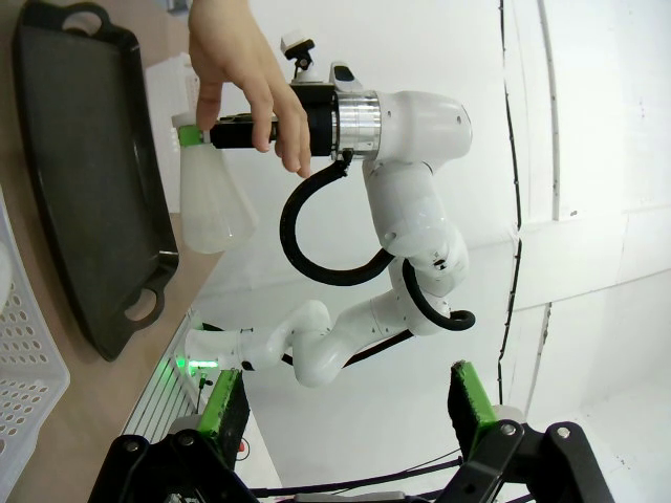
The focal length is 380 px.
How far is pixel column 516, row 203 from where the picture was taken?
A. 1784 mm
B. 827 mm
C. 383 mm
A
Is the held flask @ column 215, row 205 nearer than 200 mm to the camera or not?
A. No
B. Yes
A
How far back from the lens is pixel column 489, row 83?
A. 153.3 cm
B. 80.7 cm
A
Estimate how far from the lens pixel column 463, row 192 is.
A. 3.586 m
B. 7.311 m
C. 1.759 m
C
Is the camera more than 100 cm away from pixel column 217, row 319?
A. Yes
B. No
A
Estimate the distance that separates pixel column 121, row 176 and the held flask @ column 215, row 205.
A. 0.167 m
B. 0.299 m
A
